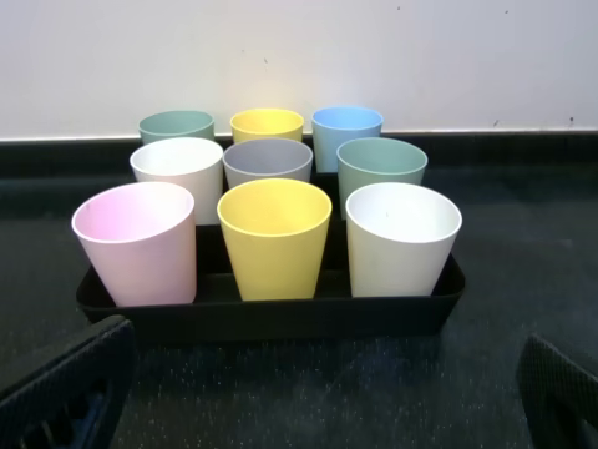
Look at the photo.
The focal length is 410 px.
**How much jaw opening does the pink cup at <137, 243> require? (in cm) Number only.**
6.9

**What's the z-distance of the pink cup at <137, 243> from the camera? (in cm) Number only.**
23.6

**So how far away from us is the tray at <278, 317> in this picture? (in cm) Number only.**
26.6

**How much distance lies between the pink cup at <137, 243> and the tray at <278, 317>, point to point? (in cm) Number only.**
9.9

